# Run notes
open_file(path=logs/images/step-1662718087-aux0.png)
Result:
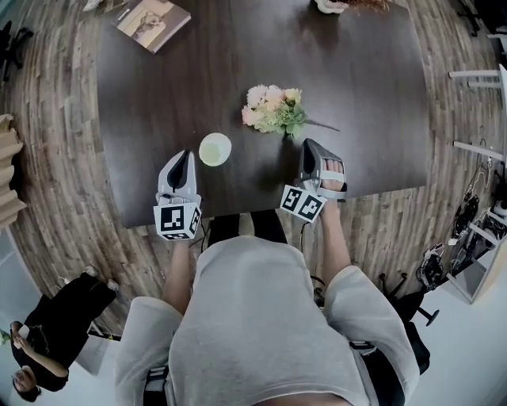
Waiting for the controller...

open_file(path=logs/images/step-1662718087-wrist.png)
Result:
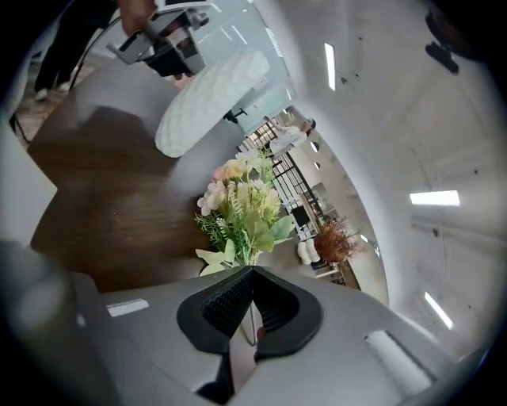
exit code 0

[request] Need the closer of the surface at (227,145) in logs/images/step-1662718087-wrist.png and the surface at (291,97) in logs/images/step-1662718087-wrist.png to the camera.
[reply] The surface at (227,145) in logs/images/step-1662718087-wrist.png
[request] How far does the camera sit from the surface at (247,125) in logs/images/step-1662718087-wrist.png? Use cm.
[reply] Around 369.9 centimeters
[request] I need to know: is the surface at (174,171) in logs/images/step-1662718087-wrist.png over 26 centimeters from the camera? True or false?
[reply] False
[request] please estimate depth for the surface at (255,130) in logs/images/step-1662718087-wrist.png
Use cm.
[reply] Around 402.3 centimeters
